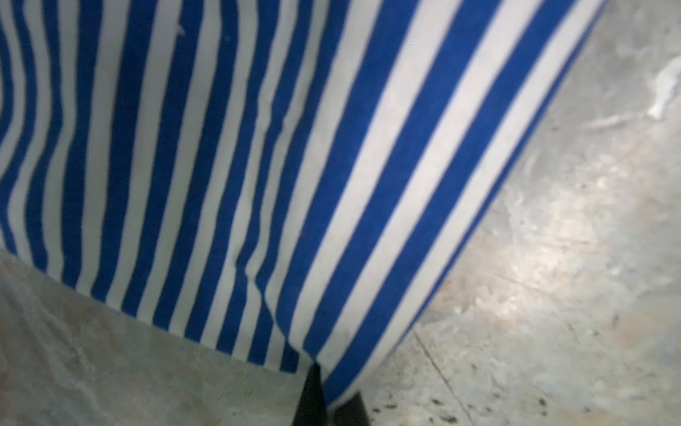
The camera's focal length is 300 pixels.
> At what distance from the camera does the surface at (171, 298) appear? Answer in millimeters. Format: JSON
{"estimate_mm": 103}
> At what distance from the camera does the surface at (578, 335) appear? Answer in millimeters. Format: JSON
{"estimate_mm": 85}
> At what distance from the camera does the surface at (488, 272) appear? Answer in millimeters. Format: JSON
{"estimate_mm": 83}
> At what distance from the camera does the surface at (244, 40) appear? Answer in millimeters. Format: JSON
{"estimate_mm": 70}
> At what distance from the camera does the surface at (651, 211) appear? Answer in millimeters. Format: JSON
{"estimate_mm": 73}
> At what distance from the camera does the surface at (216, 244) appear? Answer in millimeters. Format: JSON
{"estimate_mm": 94}
